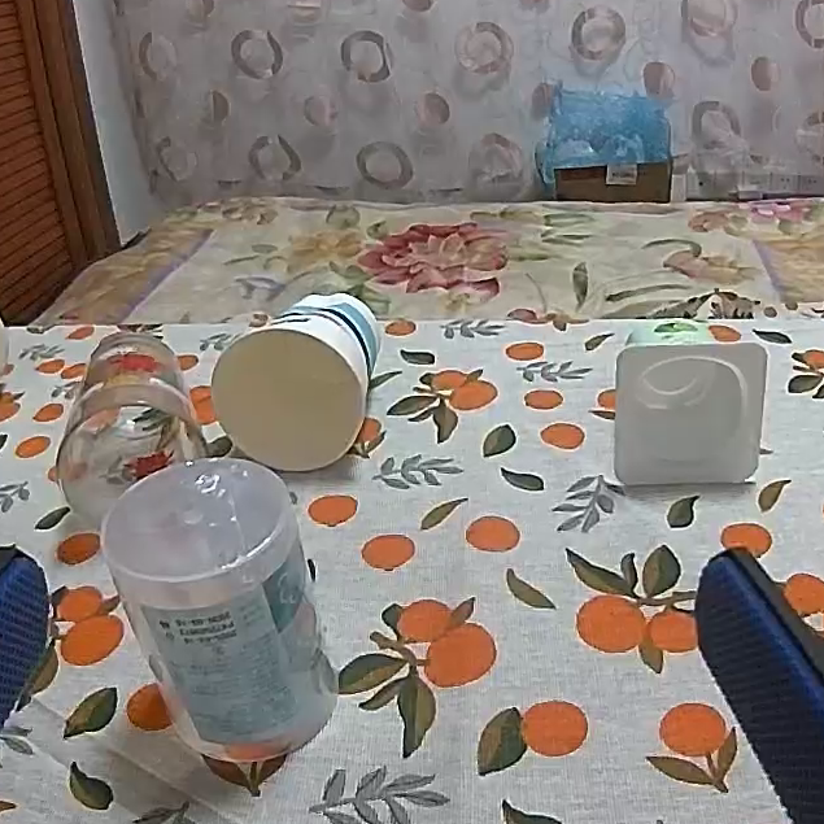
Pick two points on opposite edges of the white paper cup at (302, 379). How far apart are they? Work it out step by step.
Actual size ≈ 6.8 cm
Edge pixels: (218, 362), (368, 394)
Apparent size = √((368 − 218)² + (394 − 362)²) = 153 px
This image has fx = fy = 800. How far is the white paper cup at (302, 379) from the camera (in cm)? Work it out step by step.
Depth = focal length × actual size / apparent size = 800 × 6.8 / 153 = 35.6 cm
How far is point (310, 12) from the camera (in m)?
2.127
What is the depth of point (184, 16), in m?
2.197
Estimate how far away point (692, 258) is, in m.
1.236
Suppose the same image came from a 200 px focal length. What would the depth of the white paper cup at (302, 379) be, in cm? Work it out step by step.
Depth = focal length × actual size / apparent size = 200 × 6.8 / 153 = 8.9 cm
